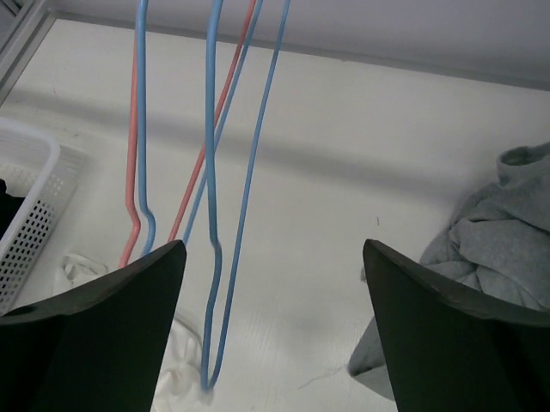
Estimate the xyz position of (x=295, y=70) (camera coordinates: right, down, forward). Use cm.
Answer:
(3.5, -25.6, 61.3)

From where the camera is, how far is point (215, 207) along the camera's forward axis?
20.90 inches

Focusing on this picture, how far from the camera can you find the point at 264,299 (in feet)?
1.581

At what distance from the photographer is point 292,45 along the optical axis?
0.635 m

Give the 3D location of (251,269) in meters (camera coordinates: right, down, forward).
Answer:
(-0.036, 0.087, 0.498)

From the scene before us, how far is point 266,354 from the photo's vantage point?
17.98 inches

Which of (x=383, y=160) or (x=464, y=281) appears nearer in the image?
(x=464, y=281)

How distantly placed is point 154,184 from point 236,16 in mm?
344

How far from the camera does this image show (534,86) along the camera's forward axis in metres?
0.561

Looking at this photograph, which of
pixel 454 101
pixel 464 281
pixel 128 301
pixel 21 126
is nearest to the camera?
pixel 128 301

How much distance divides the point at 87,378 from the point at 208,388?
0.427 m

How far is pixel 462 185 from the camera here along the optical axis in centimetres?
51.2

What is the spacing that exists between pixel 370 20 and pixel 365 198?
298mm

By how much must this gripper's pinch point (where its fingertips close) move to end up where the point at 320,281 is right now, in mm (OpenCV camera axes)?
(65, 85, 334)

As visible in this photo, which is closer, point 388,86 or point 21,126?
point 21,126

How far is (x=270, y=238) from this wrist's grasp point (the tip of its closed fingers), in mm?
363

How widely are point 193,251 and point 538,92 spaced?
624 millimetres

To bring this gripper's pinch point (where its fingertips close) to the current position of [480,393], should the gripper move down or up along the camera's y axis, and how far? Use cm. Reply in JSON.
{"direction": "down", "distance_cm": 2.0}

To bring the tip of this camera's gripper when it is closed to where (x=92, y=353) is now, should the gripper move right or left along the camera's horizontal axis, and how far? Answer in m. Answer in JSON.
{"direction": "left", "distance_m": 0.041}

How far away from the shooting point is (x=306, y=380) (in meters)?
0.442

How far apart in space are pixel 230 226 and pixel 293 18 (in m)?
0.382

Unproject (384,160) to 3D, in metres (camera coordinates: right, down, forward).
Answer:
(0.175, -0.081, 0.538)

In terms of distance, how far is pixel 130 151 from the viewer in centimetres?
57.7

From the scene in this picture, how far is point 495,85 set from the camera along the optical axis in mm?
568

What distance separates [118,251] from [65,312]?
1.635ft

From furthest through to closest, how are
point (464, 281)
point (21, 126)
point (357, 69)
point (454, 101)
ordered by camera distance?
point (357, 69) → point (454, 101) → point (21, 126) → point (464, 281)

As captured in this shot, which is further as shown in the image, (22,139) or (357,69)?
(357,69)
